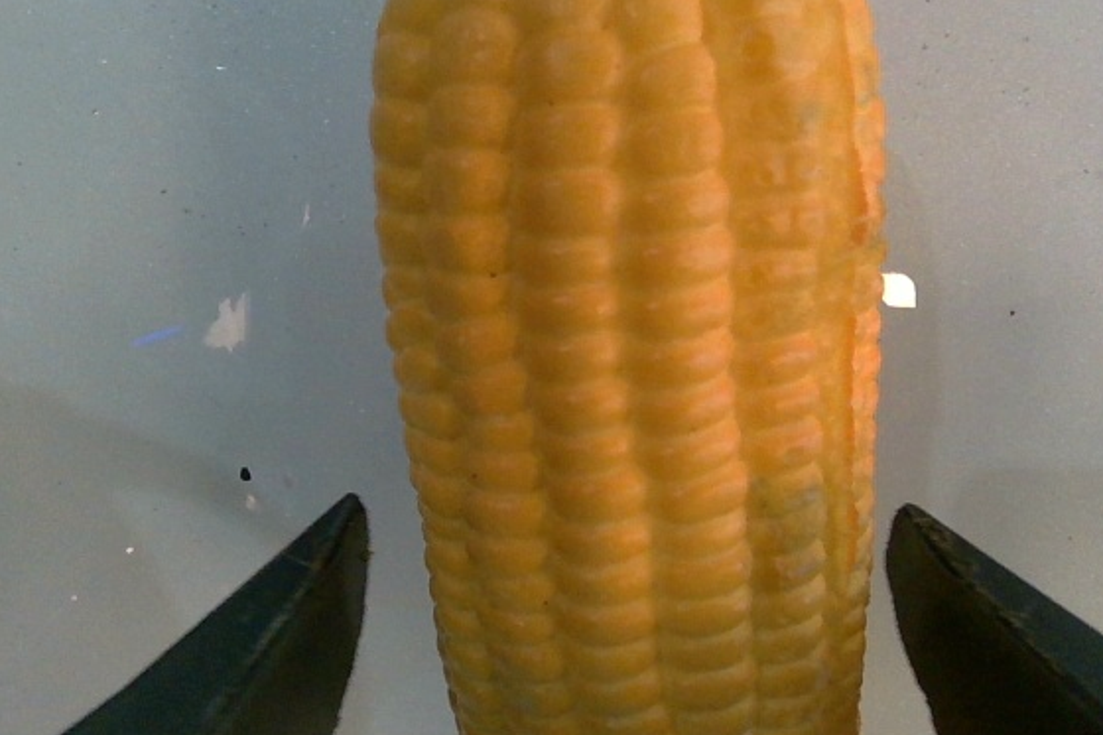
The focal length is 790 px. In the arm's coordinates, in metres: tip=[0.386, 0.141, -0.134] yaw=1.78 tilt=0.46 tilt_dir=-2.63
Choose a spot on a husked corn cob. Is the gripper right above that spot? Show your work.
Husked corn cob: pixel (633, 363)
Going straight down, the gripper lands at: (624, 528)
Gap right in the image ≈ 0.002 m
Gap up in the image ≈ 0.024 m
Image right, in the arm's axes = (cos(yaw), sin(yaw)) = (cos(1.78), sin(1.78)) = (-0.208, 0.978)
Image up, in the arm's axes = (-sin(yaw), cos(yaw)) = (-0.978, -0.208)
Move = gap right * image right + gap up * image up = 0.002 * (-0.208, 0.978) + 0.024 * (-0.978, -0.208) = (-0.024, -0.003) m
New position = tip + move = (0.386, 0.141) + (-0.024, -0.003) = (0.362, 0.138) m
Distance to move = sqrt((-0.024)^2 + (-0.003)^2) = 0.024 m
Lined up (within 0.02 m)? 0.024 >= 0.02, so no
